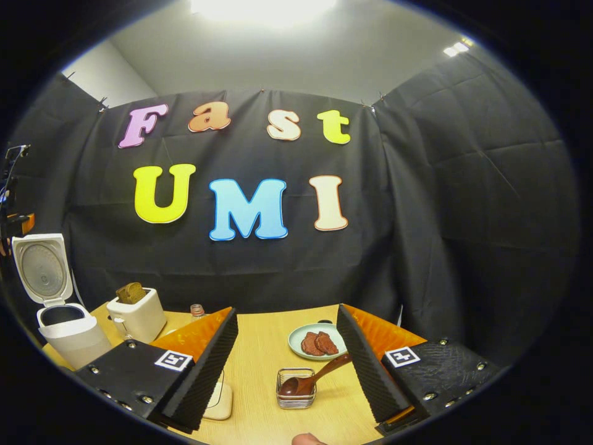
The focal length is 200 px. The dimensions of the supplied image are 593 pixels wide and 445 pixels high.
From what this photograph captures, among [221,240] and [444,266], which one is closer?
[444,266]

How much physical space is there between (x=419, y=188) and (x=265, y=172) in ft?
2.421

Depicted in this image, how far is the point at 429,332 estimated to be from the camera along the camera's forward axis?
1.921ft

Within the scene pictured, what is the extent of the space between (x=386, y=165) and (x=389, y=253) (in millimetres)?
539

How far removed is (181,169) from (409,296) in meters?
1.232

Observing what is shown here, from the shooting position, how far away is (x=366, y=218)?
3.199ft

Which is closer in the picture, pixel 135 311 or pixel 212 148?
pixel 135 311

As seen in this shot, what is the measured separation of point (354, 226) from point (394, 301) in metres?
0.463

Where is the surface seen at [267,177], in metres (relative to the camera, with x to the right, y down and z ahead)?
(-0.135, -0.241, 0.910)

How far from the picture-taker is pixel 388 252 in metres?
0.881

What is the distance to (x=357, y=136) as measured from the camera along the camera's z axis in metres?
1.041

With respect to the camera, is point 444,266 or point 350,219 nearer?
point 444,266

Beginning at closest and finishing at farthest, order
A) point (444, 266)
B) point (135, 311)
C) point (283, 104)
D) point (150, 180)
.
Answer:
1. point (135, 311)
2. point (444, 266)
3. point (150, 180)
4. point (283, 104)

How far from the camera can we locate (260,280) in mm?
853

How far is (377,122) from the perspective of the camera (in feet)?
3.534

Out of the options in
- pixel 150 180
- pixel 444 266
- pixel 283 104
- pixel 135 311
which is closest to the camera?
pixel 135 311

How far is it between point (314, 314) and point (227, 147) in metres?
0.947

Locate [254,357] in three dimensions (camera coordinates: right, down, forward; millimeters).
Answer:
(-115, 447, 445)

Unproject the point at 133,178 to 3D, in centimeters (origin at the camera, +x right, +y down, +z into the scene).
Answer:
(-81.1, -25.5, 72.9)

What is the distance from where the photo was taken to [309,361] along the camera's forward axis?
16.58 inches

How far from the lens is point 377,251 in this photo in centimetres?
89.7

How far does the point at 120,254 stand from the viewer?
703 millimetres

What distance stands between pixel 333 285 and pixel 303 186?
54.9 cm
